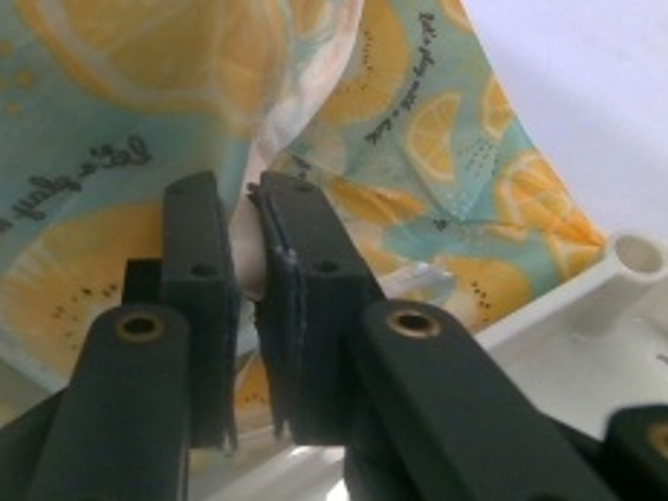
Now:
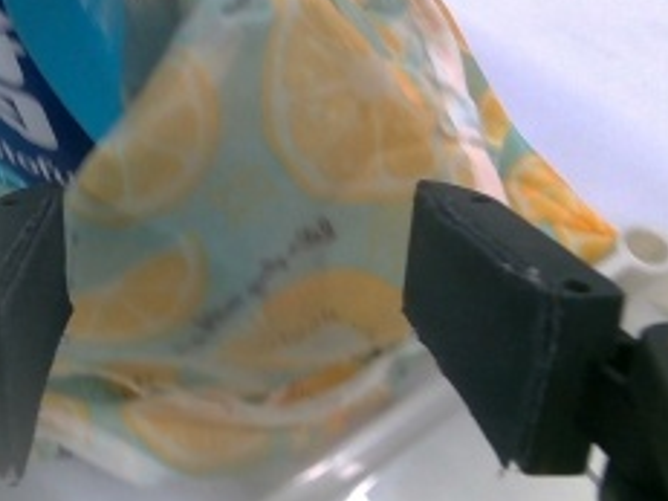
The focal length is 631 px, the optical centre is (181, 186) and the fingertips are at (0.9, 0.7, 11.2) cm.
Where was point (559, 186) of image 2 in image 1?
[556, 191]
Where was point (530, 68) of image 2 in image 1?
[535, 65]
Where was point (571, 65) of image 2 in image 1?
[578, 63]
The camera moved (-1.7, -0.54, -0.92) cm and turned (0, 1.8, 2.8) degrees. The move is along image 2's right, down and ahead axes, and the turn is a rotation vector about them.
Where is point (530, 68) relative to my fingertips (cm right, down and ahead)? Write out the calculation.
Same point in image 1: (535, 65)
Lens distortion: small
Without the rotation = (535, 65) rotated by (0, -1.8, -2.8) degrees = (503, 51)
Disparity in x = 503 - 530 = -27 px
Pixels from centre = 503 - 181 = 322 px
Depth = (focal length × move right - pixels from centre × move ahead) / disparity = (631 × (-1.7) - 322 × (-0.92)) / (-27) = (-1072.7 - (-296.24)) / (-27) = -776.46 / (-27) = 28.8 cm
Right of the camera = (x - centre x) × depth / focal length = (530 - 181) × 28.8 / 631 = 15.9 cm
Down from the camera = (y - centre y) × depth / focal length = (68 - 186) × 28.8 / 631 = -5.4 cm
Offset = (right, down, depth) - fingertips = (15.9, -5.4, 28.8) - (0.9, 0.7, 11.2) = (15.0, -6.1, 17.6) cm
Between the fingers? no
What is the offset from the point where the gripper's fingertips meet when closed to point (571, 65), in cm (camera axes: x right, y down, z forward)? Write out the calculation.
Same point in image 1: (578, 63)
Lens distortion: small
Without the rotation = (578, 63) rotated by (0, -1.8, -2.8) degrees = (545, 47)
Disparity in x = 545 - 571 = -26 px
Pixels from centre = 545 - 181 = 364 px
Depth = (focal length × move right - pixels from centre × move ahead) / disparity = (631 × (-1.7) - 364 × (-0.92)) / (-26) = (-1072.7 - (-334.88)) / (-26) = -737.82 / (-26) = 28.4 cm
Right of the camera ≈ 17.8 cm
Down from the camera ≈ -5.5 cm
Offset = (right, down, depth) - fingertips = (17.8, -5.5, 28.4) - (0.9, 0.7, 11.2) = (16.9, -6.2, 17.2) cm
Between the fingers? no
